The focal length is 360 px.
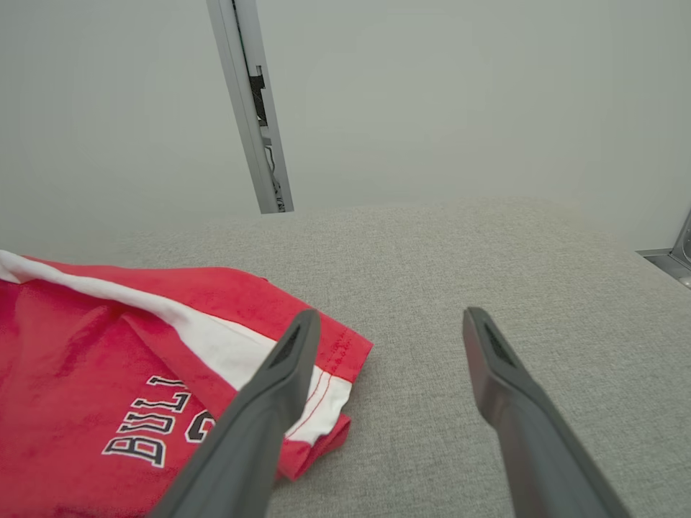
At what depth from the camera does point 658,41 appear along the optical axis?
1.823 ft

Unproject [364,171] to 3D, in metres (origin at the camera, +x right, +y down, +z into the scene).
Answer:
(0.037, -0.171, 0.698)

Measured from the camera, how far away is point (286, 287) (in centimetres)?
28.5

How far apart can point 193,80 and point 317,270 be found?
0.472m

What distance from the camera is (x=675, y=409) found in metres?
0.166

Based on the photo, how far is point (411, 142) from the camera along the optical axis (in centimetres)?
66.6

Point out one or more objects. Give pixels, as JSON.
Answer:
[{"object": "garment", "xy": [56, 375]}]

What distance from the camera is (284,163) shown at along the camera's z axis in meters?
0.689

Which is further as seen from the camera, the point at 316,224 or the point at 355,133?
the point at 355,133

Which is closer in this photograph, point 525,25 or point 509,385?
point 509,385

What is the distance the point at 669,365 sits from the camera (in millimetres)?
192

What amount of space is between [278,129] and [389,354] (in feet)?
1.784

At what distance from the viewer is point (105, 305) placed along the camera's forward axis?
20.5 centimetres

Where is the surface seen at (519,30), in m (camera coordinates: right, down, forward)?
(0.289, -0.383, 0.559)

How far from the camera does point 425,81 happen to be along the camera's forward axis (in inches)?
23.93

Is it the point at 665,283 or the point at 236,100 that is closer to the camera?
the point at 665,283

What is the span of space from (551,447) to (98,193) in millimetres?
810

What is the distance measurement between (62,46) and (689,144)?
3.784 feet
